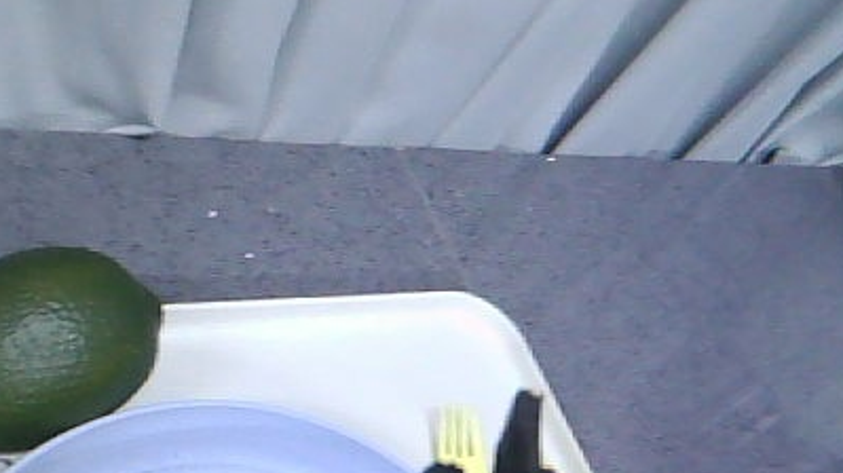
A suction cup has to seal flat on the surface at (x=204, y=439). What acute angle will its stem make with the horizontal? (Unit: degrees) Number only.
39
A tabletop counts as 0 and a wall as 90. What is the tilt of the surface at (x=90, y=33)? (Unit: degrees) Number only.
80
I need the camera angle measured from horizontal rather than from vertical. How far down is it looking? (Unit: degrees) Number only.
40
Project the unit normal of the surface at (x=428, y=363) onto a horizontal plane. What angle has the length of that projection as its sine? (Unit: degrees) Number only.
1
